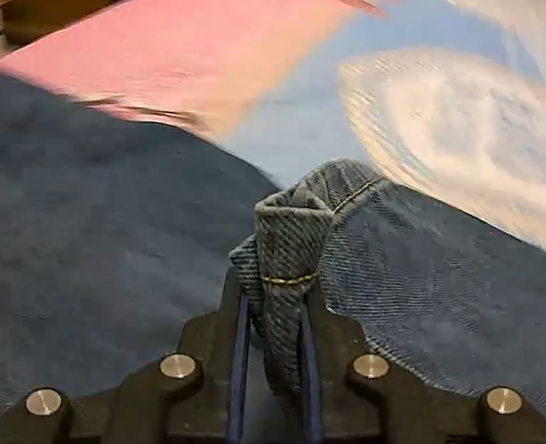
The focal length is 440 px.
- viewer distance to the spot at pixel 28,190: 9.8 inches.
- pants position in the image: 63,247
- depth to the pant leg at 297,233: 3.8 inches.
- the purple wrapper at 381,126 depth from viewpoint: Can't see any purple wrapper.
- the spot at pixel 47,53 depth estimate: 15.6 inches.
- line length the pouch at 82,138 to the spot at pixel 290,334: Not in frame.
